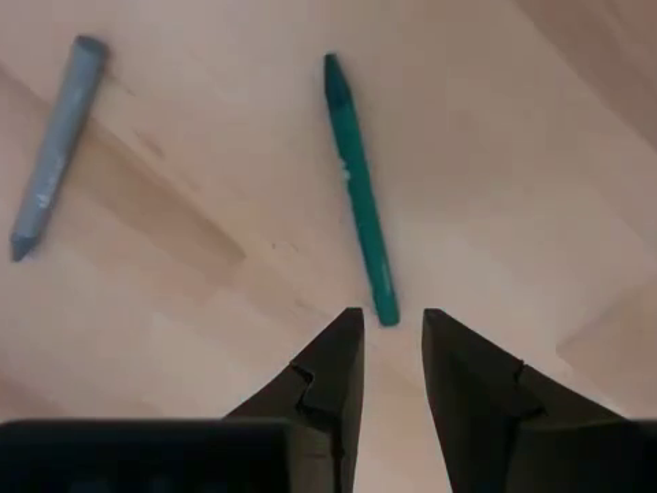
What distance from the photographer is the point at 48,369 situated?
197 millimetres

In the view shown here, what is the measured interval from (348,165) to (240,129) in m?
0.036

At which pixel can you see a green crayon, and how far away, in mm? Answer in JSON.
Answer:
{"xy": [359, 185], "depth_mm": 135}

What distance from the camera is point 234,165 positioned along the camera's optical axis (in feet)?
0.474

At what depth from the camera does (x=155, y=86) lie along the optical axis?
0.139 meters

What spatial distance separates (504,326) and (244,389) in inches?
4.16

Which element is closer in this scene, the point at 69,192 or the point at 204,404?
the point at 69,192

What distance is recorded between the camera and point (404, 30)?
0.120 metres

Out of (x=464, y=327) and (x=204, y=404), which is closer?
(x=464, y=327)

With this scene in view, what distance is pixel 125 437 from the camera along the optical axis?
0.117 ft

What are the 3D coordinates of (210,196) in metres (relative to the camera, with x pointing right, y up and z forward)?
(-0.039, 0.017, 0.151)

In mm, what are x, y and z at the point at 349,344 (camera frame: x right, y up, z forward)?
(4, -18, 84)

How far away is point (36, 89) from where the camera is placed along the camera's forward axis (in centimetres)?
14.5

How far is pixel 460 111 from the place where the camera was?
0.415 ft

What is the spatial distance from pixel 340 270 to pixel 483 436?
90 mm

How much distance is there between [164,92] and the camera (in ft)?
0.455

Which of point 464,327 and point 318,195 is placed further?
point 318,195

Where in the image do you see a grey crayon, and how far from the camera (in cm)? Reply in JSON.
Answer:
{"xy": [51, 143], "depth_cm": 14.9}

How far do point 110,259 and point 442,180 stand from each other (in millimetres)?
123
